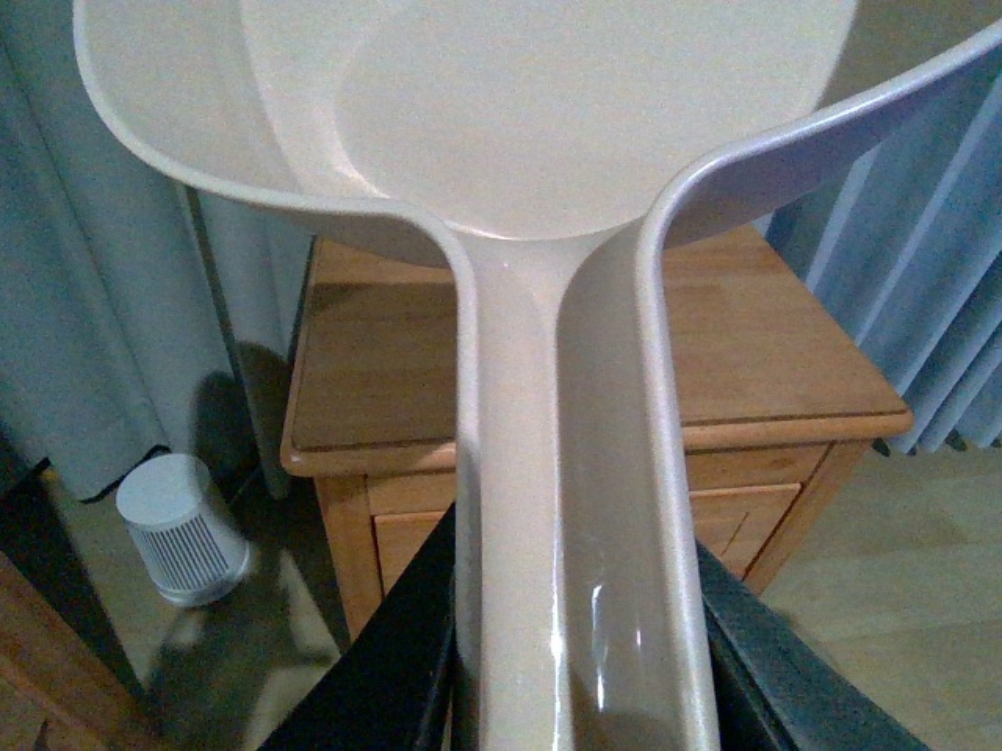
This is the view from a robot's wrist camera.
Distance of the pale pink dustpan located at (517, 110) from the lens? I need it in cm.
about 17.1 cm
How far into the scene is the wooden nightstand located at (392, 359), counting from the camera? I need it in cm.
about 50.0 cm
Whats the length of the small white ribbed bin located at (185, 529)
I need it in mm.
about 206 mm
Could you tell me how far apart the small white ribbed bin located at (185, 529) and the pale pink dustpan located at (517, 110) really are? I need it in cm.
about 72.1 cm
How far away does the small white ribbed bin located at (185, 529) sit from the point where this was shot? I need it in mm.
about 734 mm
